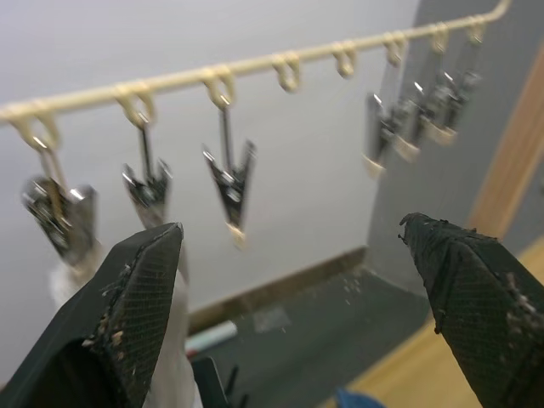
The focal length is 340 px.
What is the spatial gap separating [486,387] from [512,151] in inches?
17.42

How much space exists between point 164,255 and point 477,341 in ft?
0.252

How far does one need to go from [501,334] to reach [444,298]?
17 mm

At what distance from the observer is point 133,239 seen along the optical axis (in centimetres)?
8.7

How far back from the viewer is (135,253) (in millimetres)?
75

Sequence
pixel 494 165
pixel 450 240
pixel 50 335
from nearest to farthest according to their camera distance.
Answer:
1. pixel 50 335
2. pixel 450 240
3. pixel 494 165

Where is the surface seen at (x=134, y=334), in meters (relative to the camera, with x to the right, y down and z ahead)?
(-0.028, 0.028, 0.070)

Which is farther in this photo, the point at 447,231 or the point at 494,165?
the point at 494,165

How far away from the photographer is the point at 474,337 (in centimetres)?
7.3

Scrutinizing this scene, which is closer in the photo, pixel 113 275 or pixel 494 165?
pixel 113 275

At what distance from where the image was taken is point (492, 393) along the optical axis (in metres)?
0.067

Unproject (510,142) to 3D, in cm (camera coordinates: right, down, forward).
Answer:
(29.9, -7.2, 41.2)

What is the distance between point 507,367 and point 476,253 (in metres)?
0.023

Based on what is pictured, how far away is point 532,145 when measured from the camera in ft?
1.303

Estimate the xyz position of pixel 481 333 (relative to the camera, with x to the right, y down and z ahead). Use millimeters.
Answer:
(46, 29, 71)

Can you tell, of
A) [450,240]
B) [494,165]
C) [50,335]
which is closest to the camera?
[50,335]

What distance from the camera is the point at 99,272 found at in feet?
0.236

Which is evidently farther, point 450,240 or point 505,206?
point 505,206

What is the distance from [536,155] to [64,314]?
1.650 feet

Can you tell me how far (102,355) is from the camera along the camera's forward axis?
60 mm

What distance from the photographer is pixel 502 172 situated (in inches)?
16.97

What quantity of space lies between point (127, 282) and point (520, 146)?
0.484 meters

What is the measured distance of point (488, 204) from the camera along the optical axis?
18.01 inches
